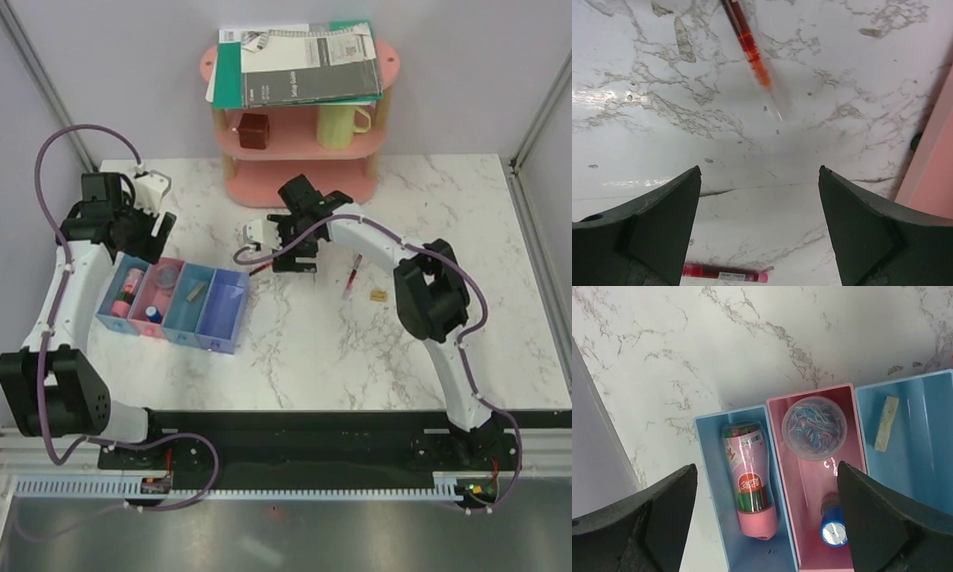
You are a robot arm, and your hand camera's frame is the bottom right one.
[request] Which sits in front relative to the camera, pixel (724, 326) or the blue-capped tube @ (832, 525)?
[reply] The blue-capped tube @ (832, 525).
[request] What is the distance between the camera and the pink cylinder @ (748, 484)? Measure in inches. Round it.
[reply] 12 in.
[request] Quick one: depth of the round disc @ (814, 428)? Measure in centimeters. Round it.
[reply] 27 cm.
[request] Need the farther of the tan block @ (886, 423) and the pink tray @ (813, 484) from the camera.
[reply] The pink tray.
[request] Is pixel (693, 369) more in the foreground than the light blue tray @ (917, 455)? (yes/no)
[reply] No.
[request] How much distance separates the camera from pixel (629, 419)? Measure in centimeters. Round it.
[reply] 37 cm.
